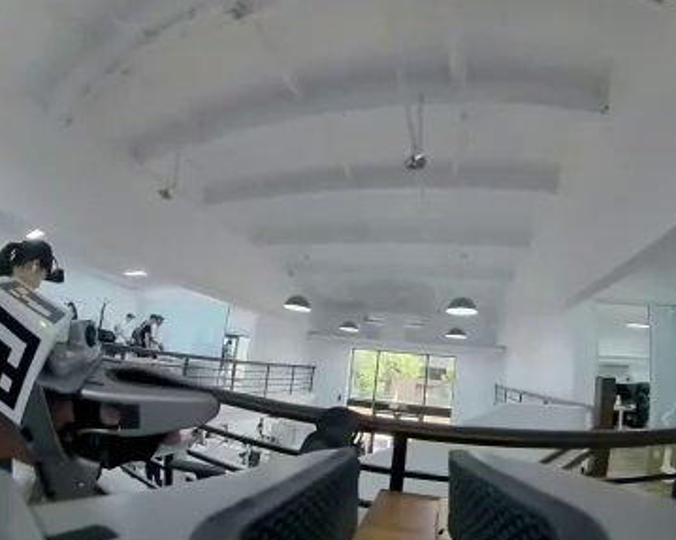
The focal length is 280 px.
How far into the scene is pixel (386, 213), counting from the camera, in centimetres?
The depth of pixel (386, 213) is 454.5 cm.
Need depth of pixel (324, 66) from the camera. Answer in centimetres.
Pixel (324, 66) lies at roughly 236.8 cm from the camera.
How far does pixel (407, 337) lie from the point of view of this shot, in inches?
Relative to the camera, pixel (407, 337) sits at a depth of 229.7 in.
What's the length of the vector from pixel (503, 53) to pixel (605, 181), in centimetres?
Between pixel (503, 53) and pixel (605, 181), the distance is 138.9 cm.
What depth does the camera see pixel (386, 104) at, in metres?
Looking through the camera, pixel (386, 104) is about 2.437 m away.
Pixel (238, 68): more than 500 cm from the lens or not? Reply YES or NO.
NO
